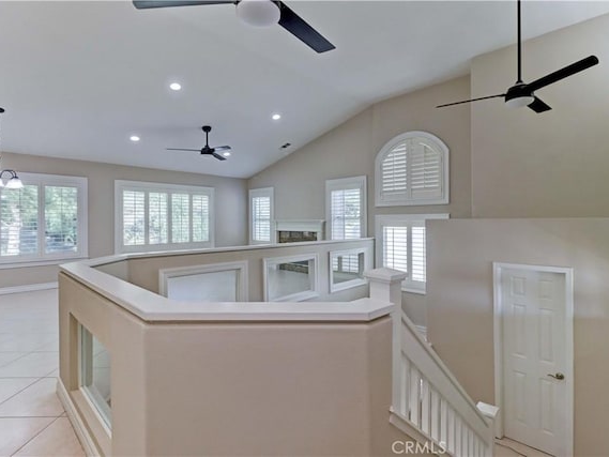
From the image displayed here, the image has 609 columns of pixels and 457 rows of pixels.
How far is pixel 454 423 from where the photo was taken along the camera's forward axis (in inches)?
78.4

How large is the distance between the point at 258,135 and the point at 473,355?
5.56 m

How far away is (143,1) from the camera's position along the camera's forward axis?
2.12 m

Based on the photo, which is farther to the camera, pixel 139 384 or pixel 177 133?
pixel 177 133

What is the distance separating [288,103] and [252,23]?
401cm

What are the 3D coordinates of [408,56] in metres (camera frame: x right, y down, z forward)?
(1.51, -2.51, 4.75)

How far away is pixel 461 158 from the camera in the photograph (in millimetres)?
5417

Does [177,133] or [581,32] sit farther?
[177,133]

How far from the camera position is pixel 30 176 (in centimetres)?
617

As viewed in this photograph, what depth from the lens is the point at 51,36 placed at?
3727 mm

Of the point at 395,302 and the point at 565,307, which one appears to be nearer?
the point at 395,302

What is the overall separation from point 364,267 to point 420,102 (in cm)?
321

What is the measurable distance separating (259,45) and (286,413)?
4610 mm

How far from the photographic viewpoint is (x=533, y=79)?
4.51 m

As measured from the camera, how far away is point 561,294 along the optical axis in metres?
3.62

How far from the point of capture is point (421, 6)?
3714 mm

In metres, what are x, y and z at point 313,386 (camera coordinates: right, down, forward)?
(0.03, 0.58, 1.18)

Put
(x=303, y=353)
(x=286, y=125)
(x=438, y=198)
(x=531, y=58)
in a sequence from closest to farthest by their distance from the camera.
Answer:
1. (x=303, y=353)
2. (x=531, y=58)
3. (x=438, y=198)
4. (x=286, y=125)

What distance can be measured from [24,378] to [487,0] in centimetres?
595

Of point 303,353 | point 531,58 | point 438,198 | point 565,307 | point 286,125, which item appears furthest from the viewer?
point 286,125

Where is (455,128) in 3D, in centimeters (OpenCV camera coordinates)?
(254, -168, 549)

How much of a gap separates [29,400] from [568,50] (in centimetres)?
683

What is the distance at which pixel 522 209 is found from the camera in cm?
459
